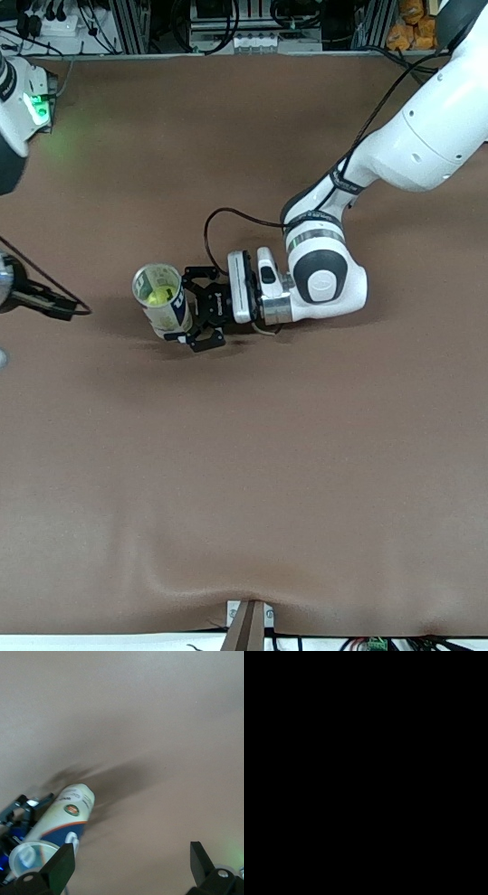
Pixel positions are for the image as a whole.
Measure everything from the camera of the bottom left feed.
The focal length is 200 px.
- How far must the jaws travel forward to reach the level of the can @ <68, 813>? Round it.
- approx. 17 centimetres
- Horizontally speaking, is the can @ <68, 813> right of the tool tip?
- no
